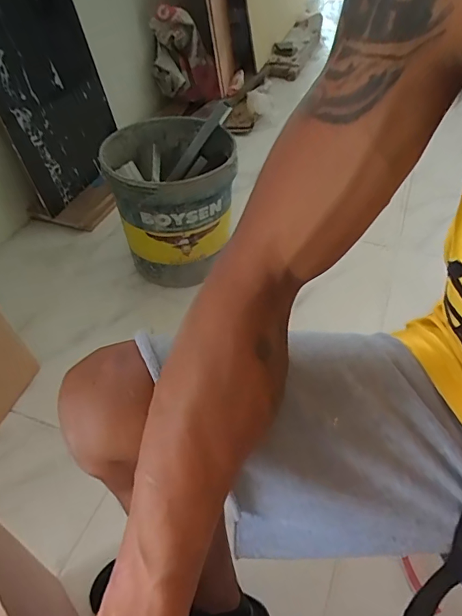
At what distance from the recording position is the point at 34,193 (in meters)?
1.132

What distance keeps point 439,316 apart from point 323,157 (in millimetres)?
265

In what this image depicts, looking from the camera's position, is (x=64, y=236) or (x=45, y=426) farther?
(x=64, y=236)

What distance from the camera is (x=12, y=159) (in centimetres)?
102.9

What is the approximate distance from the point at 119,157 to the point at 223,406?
834 millimetres

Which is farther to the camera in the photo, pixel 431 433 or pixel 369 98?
pixel 431 433

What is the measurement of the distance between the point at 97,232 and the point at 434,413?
1024 millimetres

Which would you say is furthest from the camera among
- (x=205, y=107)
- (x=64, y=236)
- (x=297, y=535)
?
(x=205, y=107)

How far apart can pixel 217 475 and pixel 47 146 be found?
107.1 centimetres

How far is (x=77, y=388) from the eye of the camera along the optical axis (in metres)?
0.334

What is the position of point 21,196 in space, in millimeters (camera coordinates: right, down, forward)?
(-520, -276, 1106)

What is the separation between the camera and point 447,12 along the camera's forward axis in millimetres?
192

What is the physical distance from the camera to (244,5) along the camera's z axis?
231.6 centimetres

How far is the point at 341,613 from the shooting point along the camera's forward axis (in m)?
0.633

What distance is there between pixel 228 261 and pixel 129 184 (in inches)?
24.21

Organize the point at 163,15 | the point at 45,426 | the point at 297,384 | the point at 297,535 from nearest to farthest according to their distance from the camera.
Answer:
the point at 297,384, the point at 297,535, the point at 45,426, the point at 163,15

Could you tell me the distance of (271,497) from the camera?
362mm

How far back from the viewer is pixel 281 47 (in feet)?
7.215

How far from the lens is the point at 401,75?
21.8 centimetres

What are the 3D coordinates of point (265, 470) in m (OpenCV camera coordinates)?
(0.027, 0.126, 0.346)

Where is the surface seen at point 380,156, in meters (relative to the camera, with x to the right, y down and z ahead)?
(0.080, -0.081, 0.237)

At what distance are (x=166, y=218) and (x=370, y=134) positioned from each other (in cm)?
72.9

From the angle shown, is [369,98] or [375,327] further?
[375,327]
